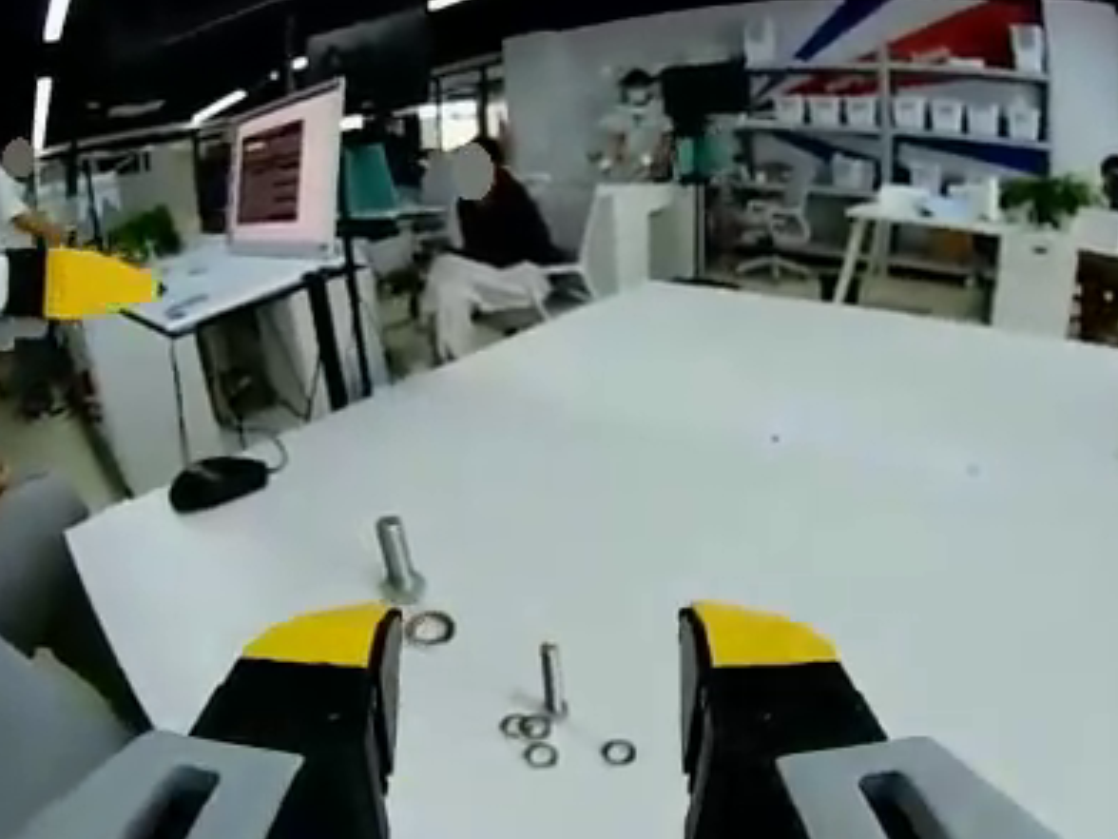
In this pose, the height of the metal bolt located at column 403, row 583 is 59 millimetres.
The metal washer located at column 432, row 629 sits 378 millimetres from the camera.
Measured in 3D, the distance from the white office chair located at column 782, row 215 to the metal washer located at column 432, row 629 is 4881 millimetres.
